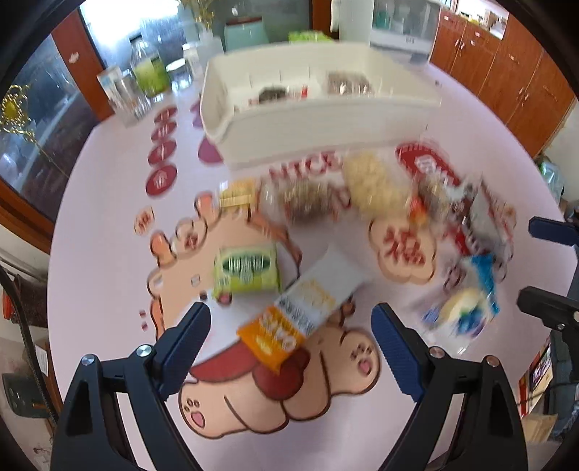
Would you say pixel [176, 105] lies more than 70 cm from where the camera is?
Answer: no
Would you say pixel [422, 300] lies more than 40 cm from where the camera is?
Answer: no
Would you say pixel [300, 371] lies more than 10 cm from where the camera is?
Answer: yes
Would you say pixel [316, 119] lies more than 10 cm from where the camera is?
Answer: yes
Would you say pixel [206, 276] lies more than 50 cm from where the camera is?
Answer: no
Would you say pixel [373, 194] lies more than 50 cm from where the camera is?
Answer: no
